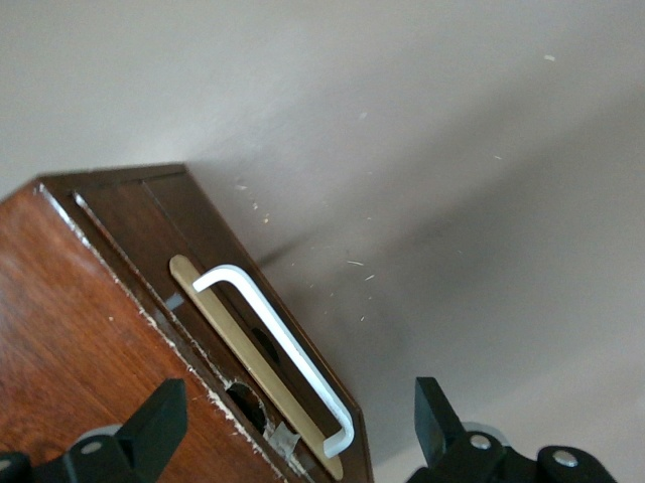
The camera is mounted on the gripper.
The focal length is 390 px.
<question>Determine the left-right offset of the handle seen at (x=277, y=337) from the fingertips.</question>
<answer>2 centimeters to the left</answer>
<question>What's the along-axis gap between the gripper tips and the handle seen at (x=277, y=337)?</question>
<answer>9 centimeters</answer>
